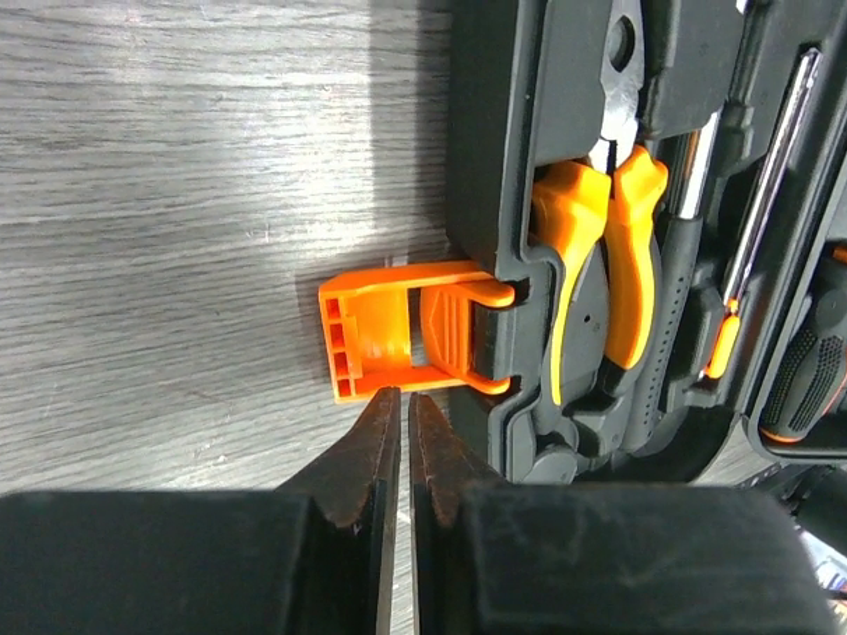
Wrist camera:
Relative to the jaws, the side-to-side position of the small screwdriver at pixel (818, 362) is 18.3 cm right.
In the pointing direction, the distance still to close between the jaws and the tool case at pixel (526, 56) is 3.8 cm.
The sideways correction needed to align the end effector with the tool case is 2.7 cm right.
